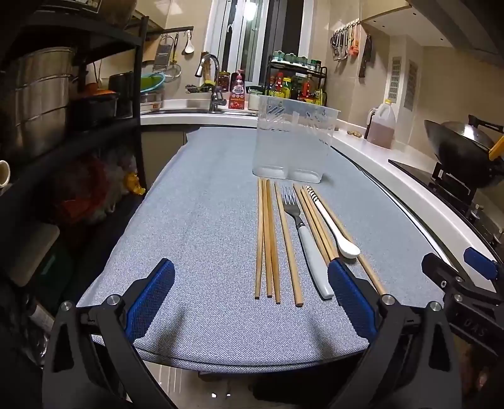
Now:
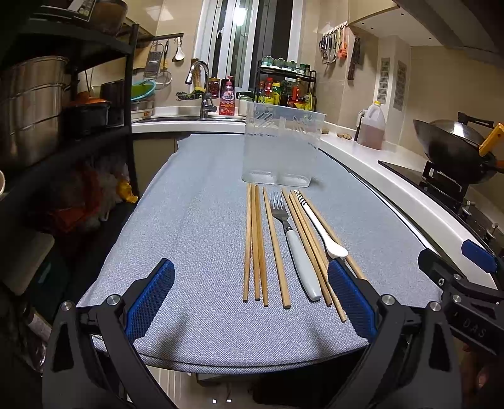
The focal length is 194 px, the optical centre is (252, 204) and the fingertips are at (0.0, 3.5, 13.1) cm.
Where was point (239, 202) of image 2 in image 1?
[250, 196]
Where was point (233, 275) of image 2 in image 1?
[245, 271]
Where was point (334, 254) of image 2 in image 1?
[346, 251]
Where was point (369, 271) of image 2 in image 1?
[379, 270]
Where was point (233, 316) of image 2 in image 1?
[244, 313]
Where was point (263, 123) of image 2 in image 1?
[274, 118]
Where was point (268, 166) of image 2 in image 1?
[279, 161]
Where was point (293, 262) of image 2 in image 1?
[305, 258]
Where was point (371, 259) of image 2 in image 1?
[381, 258]
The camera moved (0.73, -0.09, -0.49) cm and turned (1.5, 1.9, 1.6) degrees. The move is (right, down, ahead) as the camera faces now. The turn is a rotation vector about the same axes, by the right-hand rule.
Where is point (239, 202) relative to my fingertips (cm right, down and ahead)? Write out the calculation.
Match in image 1: (250, 196)
Lens distortion: small
Without the rotation = (250, 196) rotated by (-1.5, -1.9, -1.6) degrees = (243, 201)
Disparity in x = 243 − 239 = 4 px, too small to triangulate
Estimated depth ≈ 30.7 cm
Right of the camera = (x − centre x) × depth ÷ focal length = (239 − 252) × 30.7 ÷ 194 = -2.1 cm
Down from the camera = (y − centre y) × depth ÷ focal length = (202 − 204) × 30.7 ÷ 194 = -0.3 cm
Offset = (right, down, depth) − fingertips = (-2.1, -0.3, 30.7) − (0.0, 3.5, 13.1) = (-2.1, -3.8, 17.6) cm
Between the fingers? no
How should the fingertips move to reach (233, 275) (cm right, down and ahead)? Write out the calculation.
Match in image 1: (245, 271)
Lens distortion: small
Without the rotation = (245, 271) rotated by (-1.5, -1.9, -1.6) degrees = (240, 277)
Disparity in x = 240 − 233 = 7 px, too small to triangulate
Estimated depth ≈ 18.1 cm
Right of the camera ≈ -1.8 cm
Down from the camera ≈ 7.0 cm
Offset = (right, down, depth) − fingertips = (-1.8, 7.0, 18.1) − (0.0, 3.5, 13.1) = (-1.8, 3.5, 5.0) cm
Between the fingers? no
